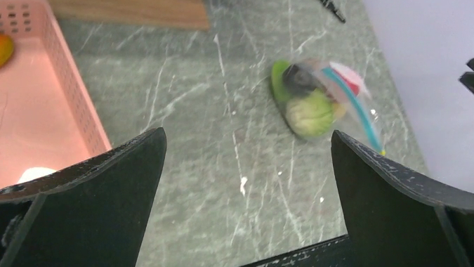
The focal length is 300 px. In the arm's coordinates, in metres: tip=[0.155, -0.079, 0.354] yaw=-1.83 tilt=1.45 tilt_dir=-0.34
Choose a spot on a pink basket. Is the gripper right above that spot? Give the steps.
Pink basket: pixel (32, 126)
Where the gripper would land: (115, 224)
Gap right in the image ≈ -0.129 m
Gap up in the image ≈ 0.108 m
Image right, in the arm's axes = (cos(yaw), sin(yaw)) = (cos(-1.83), sin(-1.83)) = (-0.256, -0.967)
Image up, in the arm's axes = (-sin(yaw), cos(yaw)) = (0.967, -0.256)
Move = gap right × image right + gap up × image up = -0.129 × (-0.256, -0.967) + 0.108 × (0.967, -0.256) = (0.137, 0.097) m
New position = tip + move = (0.155, -0.079) + (0.137, 0.097) = (0.292, 0.018) m
Length of the move = √(0.137² + 0.097²) = 0.168 m
Lined up (within 0.02 m)? 0.168 ≥ 0.02, so no
